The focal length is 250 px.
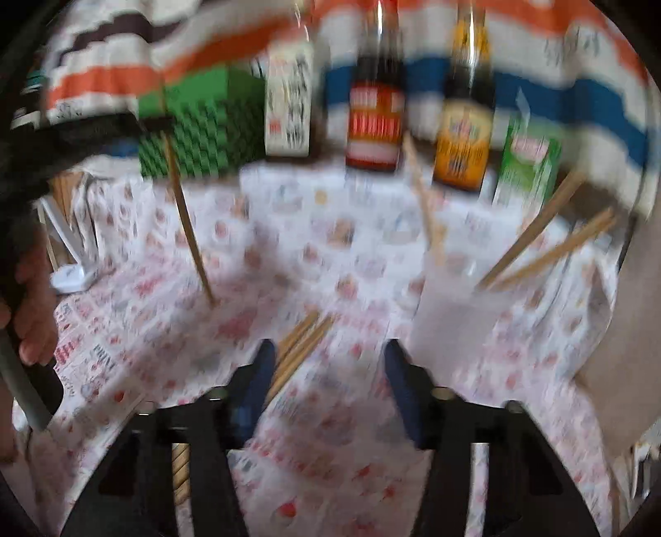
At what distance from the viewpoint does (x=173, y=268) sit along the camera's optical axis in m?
0.349

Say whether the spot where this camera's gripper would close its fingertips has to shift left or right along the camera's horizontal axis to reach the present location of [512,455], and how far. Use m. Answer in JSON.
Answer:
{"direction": "right", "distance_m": 0.049}

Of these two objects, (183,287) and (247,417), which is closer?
(247,417)

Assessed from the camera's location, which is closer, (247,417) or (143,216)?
(247,417)

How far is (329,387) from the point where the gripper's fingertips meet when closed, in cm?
9.7

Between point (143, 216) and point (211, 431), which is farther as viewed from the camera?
point (143, 216)

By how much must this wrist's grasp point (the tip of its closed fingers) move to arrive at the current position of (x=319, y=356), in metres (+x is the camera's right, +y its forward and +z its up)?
(-0.012, 0.108, -0.038)

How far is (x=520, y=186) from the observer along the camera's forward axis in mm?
211

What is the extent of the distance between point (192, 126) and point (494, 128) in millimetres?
370

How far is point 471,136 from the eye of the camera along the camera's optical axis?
0.199 meters

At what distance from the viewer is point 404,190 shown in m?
0.241

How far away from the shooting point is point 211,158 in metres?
0.246

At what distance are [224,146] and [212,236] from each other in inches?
5.42

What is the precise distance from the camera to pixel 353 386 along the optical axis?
0.684 ft

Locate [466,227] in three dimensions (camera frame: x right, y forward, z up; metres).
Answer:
(0.142, 0.235, 0.053)

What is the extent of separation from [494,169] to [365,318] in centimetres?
26.0

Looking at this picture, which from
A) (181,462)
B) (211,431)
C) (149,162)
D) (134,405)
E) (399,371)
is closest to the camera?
(211,431)

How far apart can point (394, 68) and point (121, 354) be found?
42.9 cm

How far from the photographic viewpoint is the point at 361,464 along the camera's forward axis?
0.146m

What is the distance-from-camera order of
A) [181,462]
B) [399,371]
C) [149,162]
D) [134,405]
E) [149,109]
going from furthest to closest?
[149,162] → [149,109] → [134,405] → [181,462] → [399,371]

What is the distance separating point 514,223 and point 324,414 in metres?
0.267

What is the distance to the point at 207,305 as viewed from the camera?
0.284m

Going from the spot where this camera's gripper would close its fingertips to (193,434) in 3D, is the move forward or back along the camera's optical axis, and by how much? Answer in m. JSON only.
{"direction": "back", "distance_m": 0.074}

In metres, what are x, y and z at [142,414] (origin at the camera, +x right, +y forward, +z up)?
(-0.063, 0.059, -0.046)

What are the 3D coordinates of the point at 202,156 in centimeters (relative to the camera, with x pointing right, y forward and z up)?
(-15.1, 24.6, 14.4)

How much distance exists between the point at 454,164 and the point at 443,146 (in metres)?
0.025

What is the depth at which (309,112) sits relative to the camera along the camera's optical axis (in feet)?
0.803
